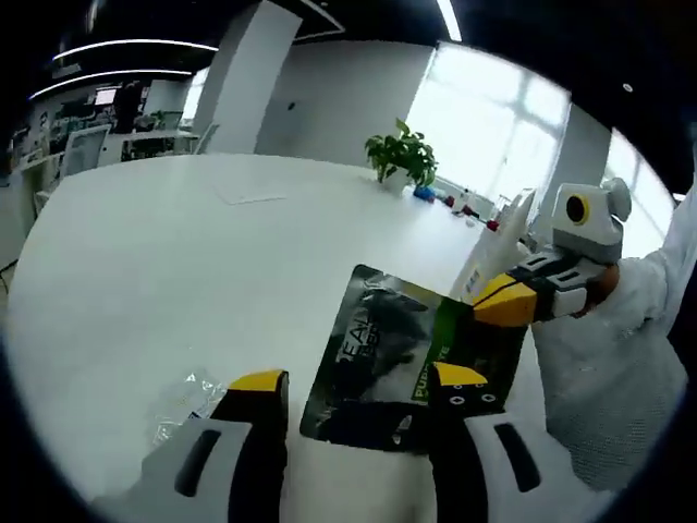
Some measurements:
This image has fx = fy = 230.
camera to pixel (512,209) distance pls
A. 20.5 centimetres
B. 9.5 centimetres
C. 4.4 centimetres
A
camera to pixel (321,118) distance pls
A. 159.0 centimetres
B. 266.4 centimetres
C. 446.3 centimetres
B
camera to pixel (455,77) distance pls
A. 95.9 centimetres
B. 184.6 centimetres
B
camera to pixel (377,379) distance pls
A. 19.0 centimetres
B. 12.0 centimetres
B
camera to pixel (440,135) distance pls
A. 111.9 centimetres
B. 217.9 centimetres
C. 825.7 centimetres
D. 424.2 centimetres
B
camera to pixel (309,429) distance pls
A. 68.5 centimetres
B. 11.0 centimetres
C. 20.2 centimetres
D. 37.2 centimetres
B
